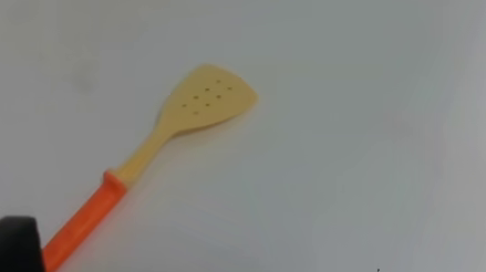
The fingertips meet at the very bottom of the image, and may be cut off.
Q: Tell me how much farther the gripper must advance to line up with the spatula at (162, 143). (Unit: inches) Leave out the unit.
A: 10.8
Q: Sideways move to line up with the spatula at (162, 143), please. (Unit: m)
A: 0.095 left
